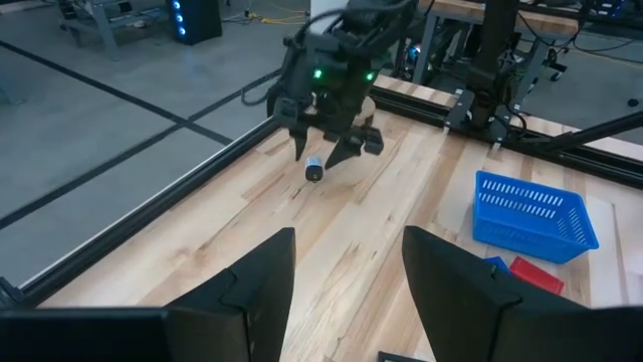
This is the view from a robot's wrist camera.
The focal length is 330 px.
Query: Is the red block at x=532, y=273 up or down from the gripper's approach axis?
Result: It's down in the gripper's frame.
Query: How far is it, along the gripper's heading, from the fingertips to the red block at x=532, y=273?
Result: 27 cm in the pointing direction.
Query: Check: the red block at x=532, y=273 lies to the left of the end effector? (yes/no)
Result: No.
